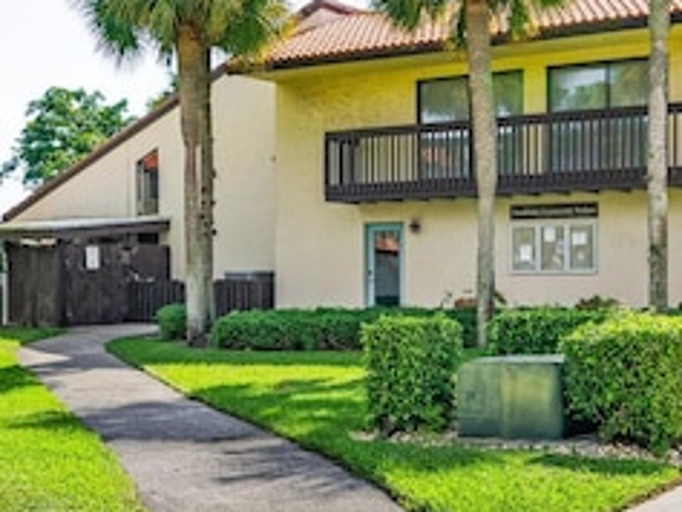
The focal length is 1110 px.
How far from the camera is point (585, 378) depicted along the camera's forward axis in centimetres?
988

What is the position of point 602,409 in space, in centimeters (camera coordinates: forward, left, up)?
(982, -236, -139)

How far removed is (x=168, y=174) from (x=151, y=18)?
34.5 feet

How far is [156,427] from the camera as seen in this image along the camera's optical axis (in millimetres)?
12165

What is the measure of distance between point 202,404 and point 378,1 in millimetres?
8737

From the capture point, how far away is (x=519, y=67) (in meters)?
23.3

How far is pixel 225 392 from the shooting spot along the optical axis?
14.5 m

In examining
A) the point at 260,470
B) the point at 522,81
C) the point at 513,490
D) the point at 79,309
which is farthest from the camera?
the point at 79,309

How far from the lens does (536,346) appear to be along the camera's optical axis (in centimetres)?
1197

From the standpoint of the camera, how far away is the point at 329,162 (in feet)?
81.9

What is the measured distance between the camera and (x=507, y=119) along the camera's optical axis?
22.1 m

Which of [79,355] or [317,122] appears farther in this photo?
[317,122]

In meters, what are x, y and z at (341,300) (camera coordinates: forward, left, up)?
(26.02, -0.03, -1.05)

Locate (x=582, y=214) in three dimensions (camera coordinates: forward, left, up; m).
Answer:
(22.43, -4.95, 0.85)

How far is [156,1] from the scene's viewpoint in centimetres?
2103

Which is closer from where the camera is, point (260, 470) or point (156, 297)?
point (260, 470)

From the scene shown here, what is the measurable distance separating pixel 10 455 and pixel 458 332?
445 cm

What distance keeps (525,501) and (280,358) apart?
39.0 ft

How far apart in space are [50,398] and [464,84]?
1265cm

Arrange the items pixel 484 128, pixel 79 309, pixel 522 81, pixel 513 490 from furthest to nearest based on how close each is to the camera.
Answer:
pixel 79 309 > pixel 522 81 > pixel 484 128 > pixel 513 490

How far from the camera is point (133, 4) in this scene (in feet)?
69.1

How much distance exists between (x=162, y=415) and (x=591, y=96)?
12971 mm

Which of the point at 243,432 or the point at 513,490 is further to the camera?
the point at 243,432
